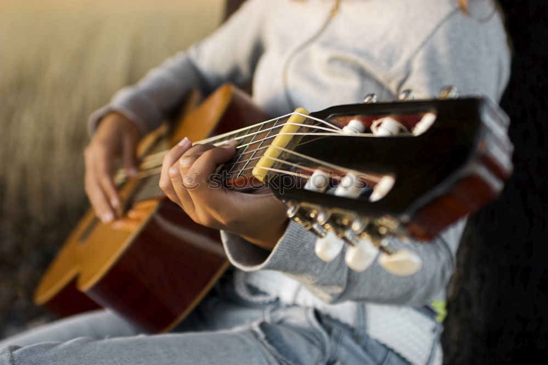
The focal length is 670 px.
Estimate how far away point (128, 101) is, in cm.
87.5
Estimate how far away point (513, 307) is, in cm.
71.7
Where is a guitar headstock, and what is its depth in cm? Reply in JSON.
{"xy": [387, 172], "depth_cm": 39.0}
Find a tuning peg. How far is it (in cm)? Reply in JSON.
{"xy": [400, 262], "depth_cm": 37.2}
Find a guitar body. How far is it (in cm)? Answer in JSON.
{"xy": [153, 238], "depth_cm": 70.5}
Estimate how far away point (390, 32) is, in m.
0.678
